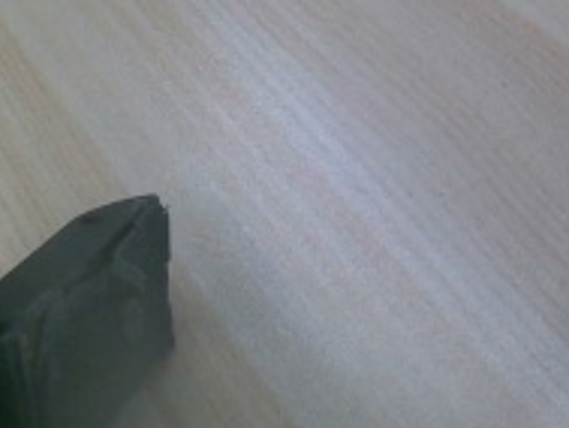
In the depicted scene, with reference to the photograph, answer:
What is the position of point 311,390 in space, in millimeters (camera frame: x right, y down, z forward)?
(4, 27, 100)

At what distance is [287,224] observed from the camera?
0.113m

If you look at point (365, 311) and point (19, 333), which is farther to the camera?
point (365, 311)

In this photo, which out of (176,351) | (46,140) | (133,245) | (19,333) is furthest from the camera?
(46,140)

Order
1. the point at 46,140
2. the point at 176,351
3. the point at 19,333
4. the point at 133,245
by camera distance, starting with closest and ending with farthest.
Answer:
the point at 19,333
the point at 133,245
the point at 176,351
the point at 46,140

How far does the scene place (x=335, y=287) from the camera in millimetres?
107

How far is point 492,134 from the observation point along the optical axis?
11.6cm

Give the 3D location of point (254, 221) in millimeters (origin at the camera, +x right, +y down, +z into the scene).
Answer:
(-5, 1, 114)

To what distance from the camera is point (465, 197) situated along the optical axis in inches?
4.37

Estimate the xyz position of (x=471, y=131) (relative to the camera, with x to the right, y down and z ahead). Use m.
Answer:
(0.034, -0.015, 0.117)

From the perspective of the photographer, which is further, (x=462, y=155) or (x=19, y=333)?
(x=462, y=155)

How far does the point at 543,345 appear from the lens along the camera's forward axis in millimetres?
98

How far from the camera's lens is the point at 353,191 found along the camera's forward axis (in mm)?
114

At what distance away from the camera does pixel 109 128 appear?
126 millimetres

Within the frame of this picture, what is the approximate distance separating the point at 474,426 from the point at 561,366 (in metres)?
0.017

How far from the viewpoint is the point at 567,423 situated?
0.304 ft

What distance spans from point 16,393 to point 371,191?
0.066m

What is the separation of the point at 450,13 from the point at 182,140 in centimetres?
5.9

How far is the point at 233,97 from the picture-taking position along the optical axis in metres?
0.126

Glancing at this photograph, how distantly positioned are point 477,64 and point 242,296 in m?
0.063

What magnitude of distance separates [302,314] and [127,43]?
0.067m

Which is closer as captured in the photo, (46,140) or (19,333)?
(19,333)
